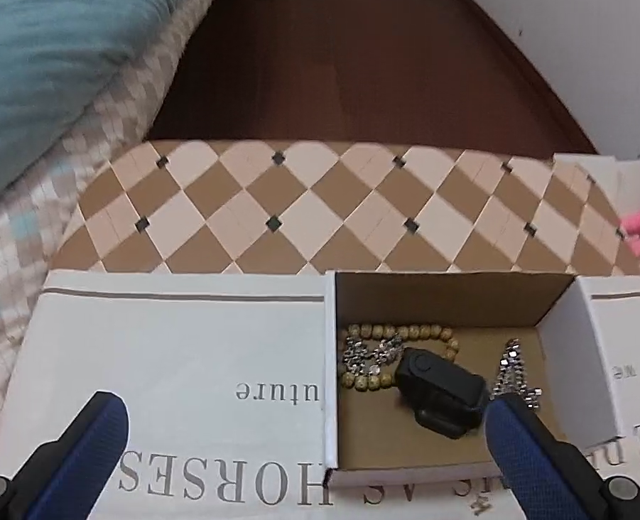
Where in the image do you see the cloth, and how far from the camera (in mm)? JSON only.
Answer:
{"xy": [187, 354], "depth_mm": 302}

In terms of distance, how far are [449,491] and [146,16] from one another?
2.035 ft

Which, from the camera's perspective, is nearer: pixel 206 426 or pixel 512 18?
pixel 206 426

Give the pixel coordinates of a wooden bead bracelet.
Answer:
(401,334)

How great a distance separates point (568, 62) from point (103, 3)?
1.334 m

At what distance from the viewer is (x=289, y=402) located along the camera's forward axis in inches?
11.20

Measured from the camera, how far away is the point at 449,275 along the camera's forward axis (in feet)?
0.877

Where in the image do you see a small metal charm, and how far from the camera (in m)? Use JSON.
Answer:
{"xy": [479, 506], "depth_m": 0.241}

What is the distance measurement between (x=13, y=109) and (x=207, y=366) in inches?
11.98

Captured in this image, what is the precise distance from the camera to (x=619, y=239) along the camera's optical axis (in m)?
0.385

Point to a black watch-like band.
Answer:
(440, 390)

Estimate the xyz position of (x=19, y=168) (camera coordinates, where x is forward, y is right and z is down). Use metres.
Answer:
(0.354, -0.300, -0.094)

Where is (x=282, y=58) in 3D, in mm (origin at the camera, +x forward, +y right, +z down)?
(1434, -129, -718)

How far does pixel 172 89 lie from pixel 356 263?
48.07 inches

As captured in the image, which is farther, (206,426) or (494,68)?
(494,68)

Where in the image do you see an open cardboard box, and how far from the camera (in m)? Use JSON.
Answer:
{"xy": [449, 294], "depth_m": 0.283}

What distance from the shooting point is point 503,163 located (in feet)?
1.433

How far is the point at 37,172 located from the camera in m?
0.381

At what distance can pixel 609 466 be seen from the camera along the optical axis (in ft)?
0.821

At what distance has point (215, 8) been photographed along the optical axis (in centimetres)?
174.6

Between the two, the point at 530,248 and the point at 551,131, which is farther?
the point at 551,131

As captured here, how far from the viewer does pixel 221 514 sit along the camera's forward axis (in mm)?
235

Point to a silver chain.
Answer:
[515,375]
